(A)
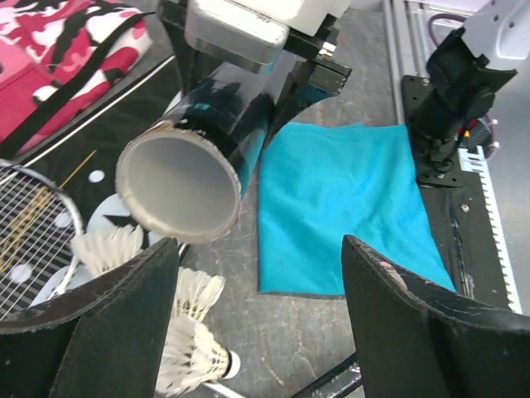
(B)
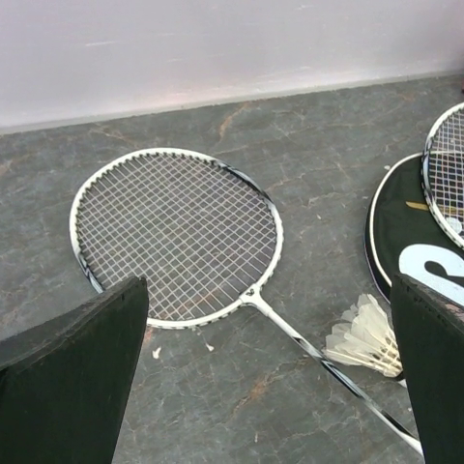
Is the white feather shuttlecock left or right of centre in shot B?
Right.
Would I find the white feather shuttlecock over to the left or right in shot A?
Left.
